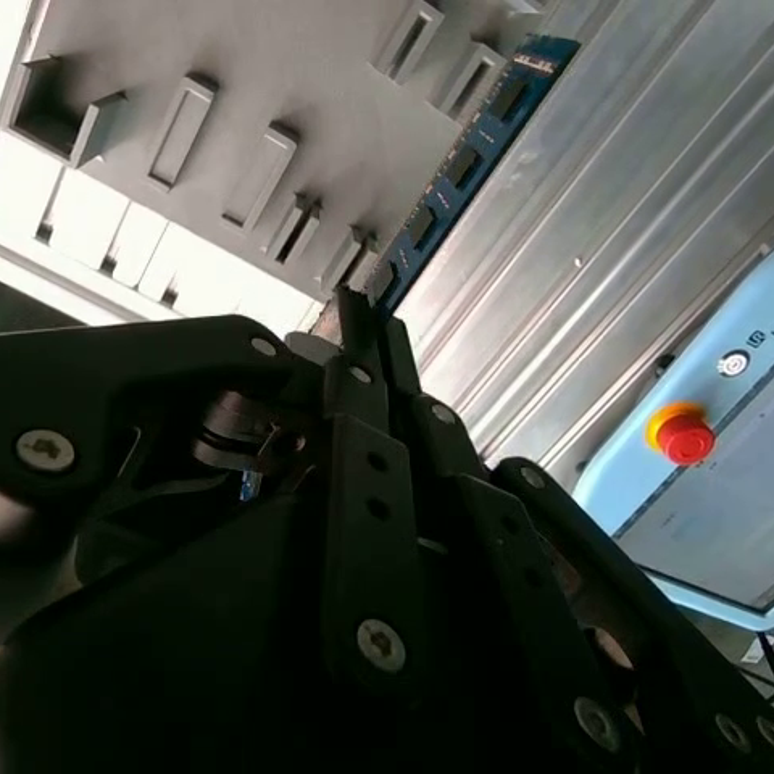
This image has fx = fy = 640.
How much jaw opening does the red stop button require?
3.3 centimetres.
Distance of the grey fixture plate at [287, 49] relative to the red stop button at [681, 432]?
30.1 centimetres.
I want to know how far the grey fixture plate is from the camera.
31.3 centimetres.
Checking: how far is the red stop button from my camera right now?
36.6 centimetres.
If I drew a straight line from the ribbed desk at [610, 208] to the pale blue pendant at [731, 436], how long would it be?
16.6 centimetres.
